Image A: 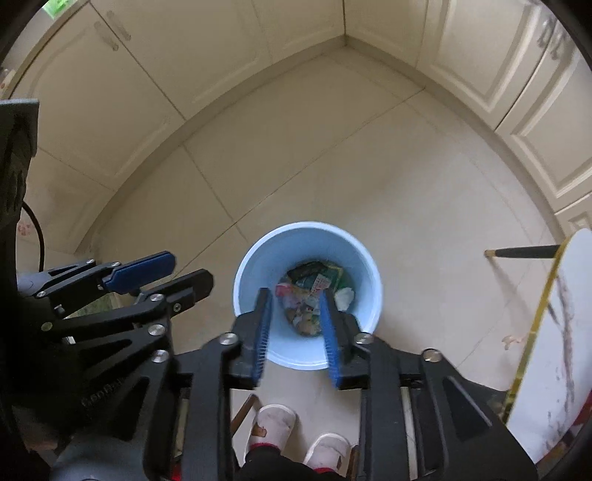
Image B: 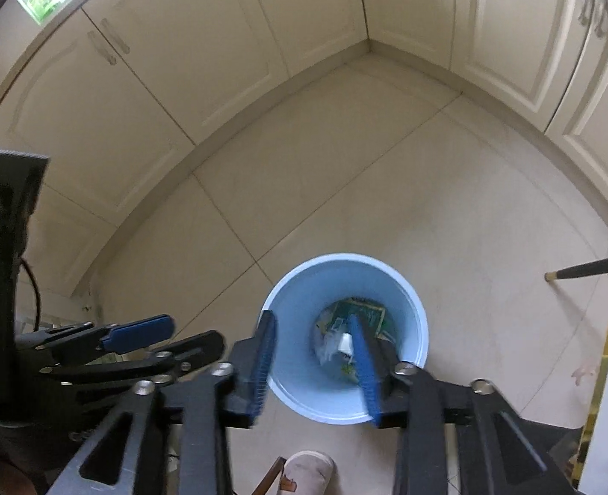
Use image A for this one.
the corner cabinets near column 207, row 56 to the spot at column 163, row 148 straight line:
411mm
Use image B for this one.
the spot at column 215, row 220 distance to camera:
734mm
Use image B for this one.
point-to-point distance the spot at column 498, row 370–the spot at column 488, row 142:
615mm
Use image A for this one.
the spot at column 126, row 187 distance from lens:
787mm
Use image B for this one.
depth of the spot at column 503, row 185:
540mm
